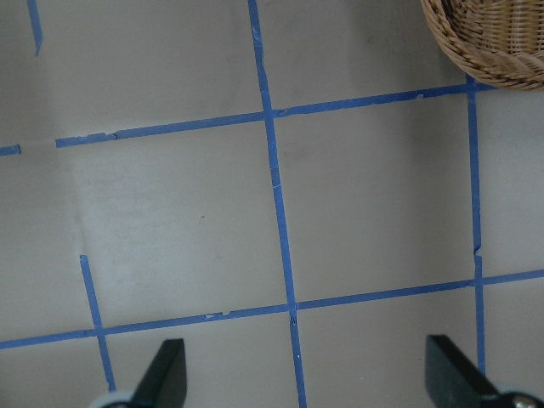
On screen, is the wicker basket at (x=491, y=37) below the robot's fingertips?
No.
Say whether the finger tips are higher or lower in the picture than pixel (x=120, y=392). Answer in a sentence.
The finger tips are higher in the picture.
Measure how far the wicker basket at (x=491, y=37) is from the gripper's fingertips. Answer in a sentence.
The gap between the jaw tips and the wicker basket at (x=491, y=37) is about 16.8 in.
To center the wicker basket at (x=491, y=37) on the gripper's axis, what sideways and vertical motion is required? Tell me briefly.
It's 8.8 in to the right and 8.3 in up.
